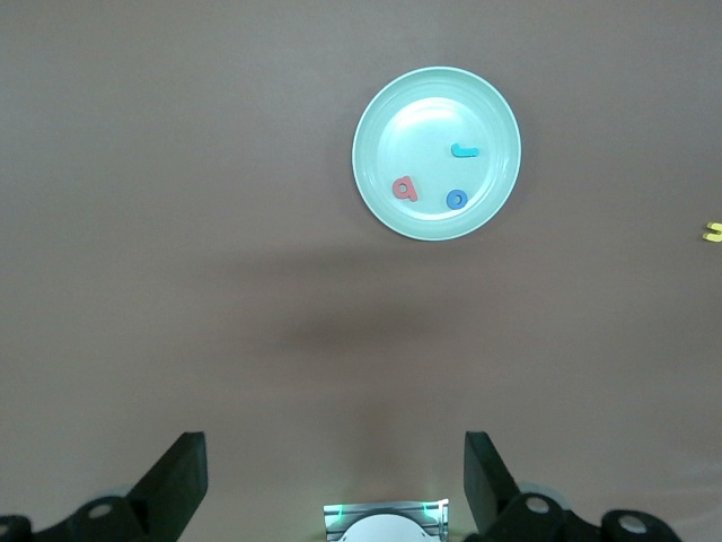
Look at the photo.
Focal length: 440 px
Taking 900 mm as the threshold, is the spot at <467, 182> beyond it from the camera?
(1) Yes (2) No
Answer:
(2)
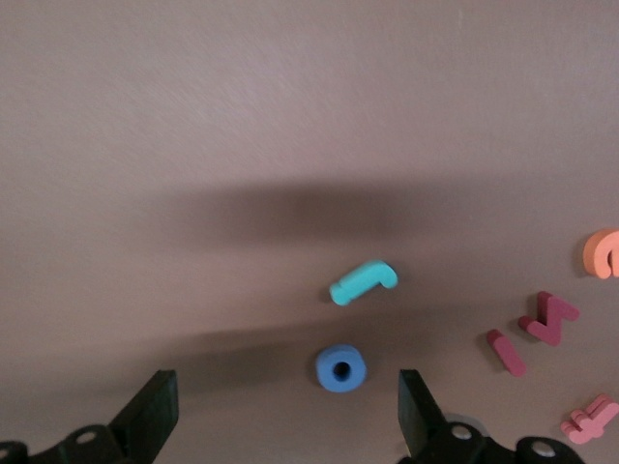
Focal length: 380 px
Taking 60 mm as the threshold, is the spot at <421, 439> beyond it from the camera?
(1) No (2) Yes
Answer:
(2)
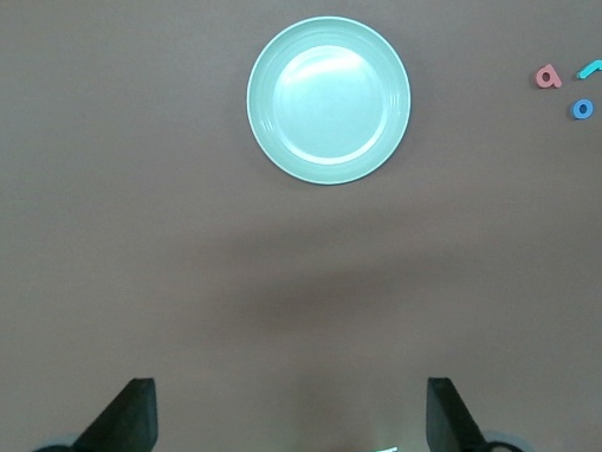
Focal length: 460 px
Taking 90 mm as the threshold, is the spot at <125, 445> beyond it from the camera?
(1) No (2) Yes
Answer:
(2)
